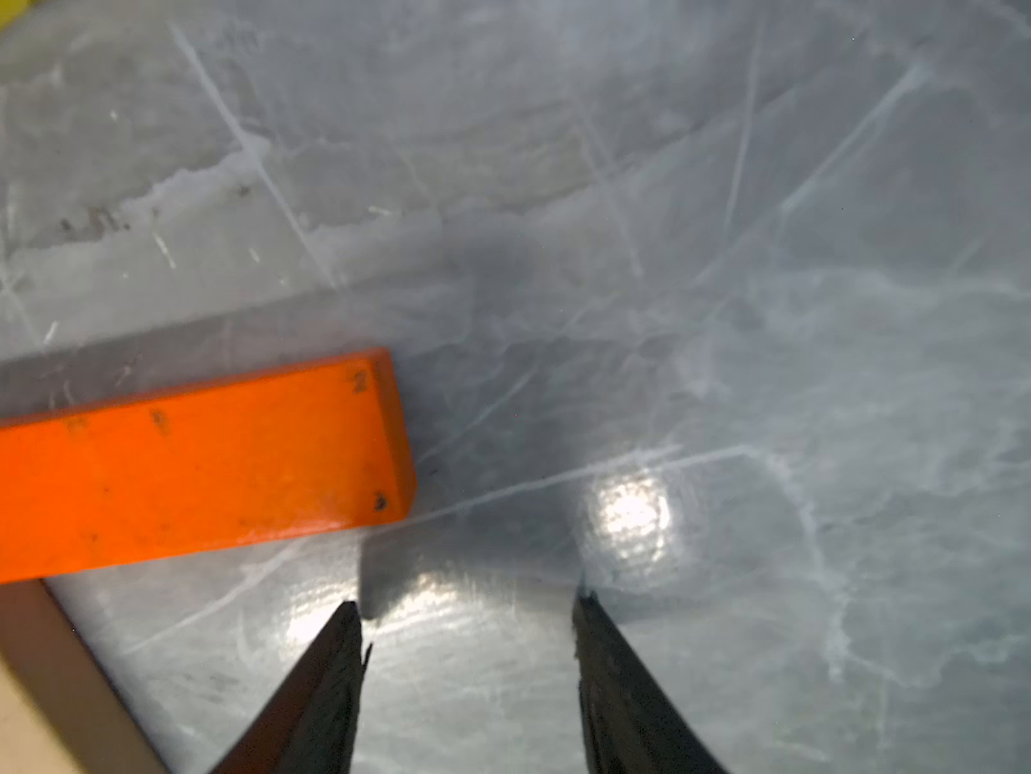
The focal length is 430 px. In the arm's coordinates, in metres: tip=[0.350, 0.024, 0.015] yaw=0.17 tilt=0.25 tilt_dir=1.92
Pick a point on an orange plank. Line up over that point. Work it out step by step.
Orange plank: at (271, 455)
Where the gripper would land: (475, 607)
Offset right in the picture ≈ -0.037 m
Offset up in the picture ≈ 0.040 m
Picture right, in the arm's axes = (cos(yaw), sin(yaw)) = (cos(0.17), sin(0.17)) = (0.986, 0.169)
Picture up, in the arm's axes = (-sin(yaw), cos(yaw)) = (-0.169, 0.986)
Move = offset right × picture right + offset up × picture up = -0.037 × (0.986, 0.169) + 0.040 × (-0.169, 0.986) = (-0.043, 0.033) m
Target = tip + move = (0.350, 0.024) + (-0.043, 0.033) = (0.307, 0.057) m
Distance to move = √((-0.043)² + 0.033²) = 0.054 m
Lined up before moving (within 0.02 m)? 0.054 ≥ 0.02, so no
